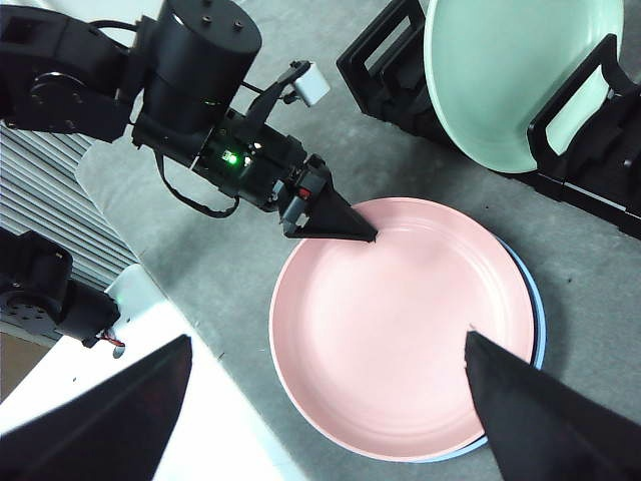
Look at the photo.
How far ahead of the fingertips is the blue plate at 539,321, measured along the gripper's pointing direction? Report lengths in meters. About 0.182m, forward only.
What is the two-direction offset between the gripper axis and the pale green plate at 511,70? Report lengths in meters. You'd move 0.150m right and 0.066m up.
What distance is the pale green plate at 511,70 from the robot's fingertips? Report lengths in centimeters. It measures 33.6cm.
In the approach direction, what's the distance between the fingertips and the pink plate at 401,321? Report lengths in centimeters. About 23.2cm, forward only.
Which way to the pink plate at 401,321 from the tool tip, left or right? I'd say right.
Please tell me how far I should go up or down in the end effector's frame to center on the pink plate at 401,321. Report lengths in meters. You'd move 0.134m down.
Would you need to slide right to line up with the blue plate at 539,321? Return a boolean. True
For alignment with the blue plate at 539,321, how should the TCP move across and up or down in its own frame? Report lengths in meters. Move the gripper 0.153m right and 0.103m down.
